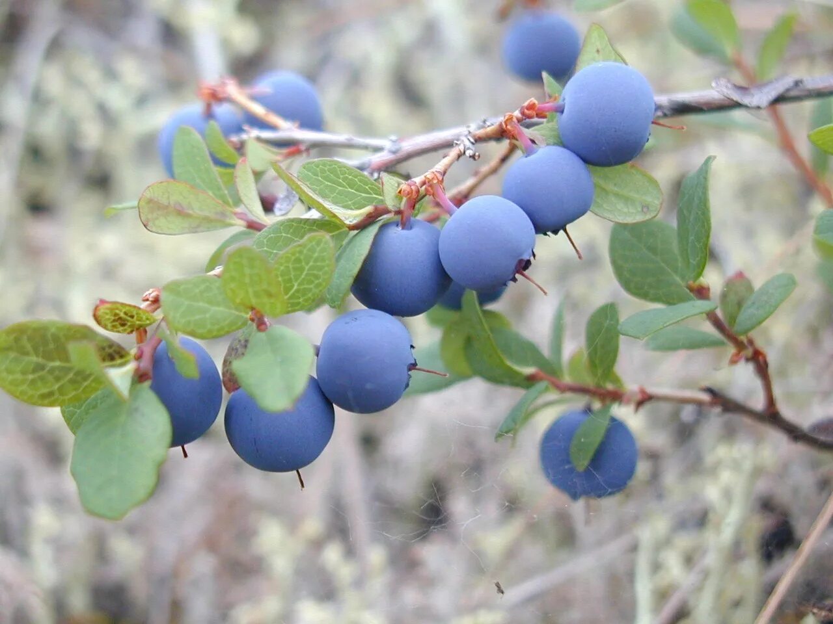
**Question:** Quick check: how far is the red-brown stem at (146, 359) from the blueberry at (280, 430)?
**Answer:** around 1.2 cm

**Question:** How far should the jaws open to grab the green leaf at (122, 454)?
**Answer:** around 0.7 cm

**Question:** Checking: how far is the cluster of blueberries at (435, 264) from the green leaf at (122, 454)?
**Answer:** around 3.0 cm

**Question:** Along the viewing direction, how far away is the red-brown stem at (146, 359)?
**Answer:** around 9.5 cm

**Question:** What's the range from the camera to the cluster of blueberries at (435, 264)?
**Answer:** around 9.9 cm

